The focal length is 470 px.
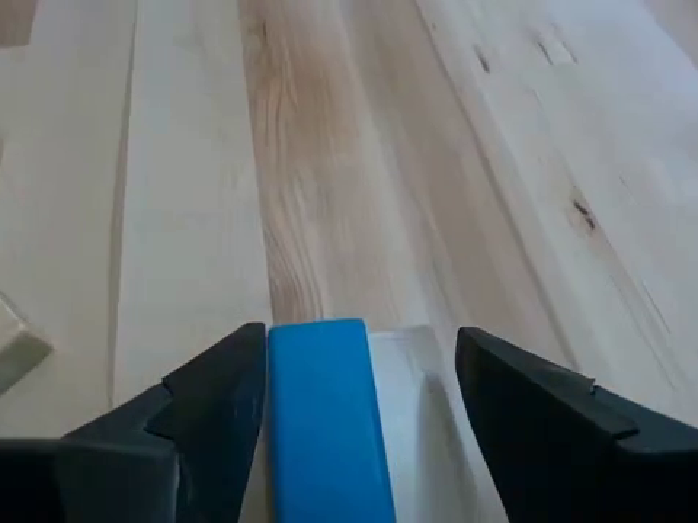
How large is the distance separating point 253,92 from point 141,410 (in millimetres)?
141

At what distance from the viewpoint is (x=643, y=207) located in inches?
6.18

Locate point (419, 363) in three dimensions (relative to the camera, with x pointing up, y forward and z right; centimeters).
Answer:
(-2.7, 12.7, 1.8)

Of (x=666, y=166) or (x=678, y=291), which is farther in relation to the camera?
(x=666, y=166)

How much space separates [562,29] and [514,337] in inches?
5.68

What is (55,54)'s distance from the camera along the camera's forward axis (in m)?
0.18

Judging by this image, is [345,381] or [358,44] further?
[358,44]

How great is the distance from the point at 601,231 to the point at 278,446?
0.384 feet

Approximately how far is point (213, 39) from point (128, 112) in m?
0.05

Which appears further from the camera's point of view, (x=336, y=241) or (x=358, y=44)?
(x=358, y=44)

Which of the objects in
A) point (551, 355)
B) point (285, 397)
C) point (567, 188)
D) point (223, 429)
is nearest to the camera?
point (223, 429)

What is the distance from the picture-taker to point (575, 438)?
6.6 cm

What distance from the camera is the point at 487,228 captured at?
150 mm

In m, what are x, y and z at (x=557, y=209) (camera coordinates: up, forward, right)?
(0.016, 0.155, 0.066)

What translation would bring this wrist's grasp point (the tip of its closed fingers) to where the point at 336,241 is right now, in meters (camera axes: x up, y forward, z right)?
(0.025, 0.036, -0.007)

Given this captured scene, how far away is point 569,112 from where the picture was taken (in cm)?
17.8

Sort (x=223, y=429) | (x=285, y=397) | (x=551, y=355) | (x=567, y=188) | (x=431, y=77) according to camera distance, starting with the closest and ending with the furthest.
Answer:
(x=223, y=429)
(x=285, y=397)
(x=551, y=355)
(x=567, y=188)
(x=431, y=77)

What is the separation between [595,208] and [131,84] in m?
0.17

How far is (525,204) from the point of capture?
15.5 centimetres

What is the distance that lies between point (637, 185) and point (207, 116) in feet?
0.49

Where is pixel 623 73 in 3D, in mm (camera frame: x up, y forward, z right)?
(73, 190, 106)

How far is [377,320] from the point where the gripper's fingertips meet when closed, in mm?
23

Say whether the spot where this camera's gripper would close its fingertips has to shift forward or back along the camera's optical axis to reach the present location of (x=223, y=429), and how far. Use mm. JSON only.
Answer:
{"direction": "back", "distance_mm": 35}

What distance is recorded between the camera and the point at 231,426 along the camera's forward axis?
0.08 m

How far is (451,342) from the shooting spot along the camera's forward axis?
0.13 meters

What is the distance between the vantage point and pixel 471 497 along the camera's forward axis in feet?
0.36

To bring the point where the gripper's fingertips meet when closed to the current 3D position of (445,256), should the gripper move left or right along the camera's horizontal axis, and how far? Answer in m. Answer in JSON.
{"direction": "right", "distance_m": 0.025}
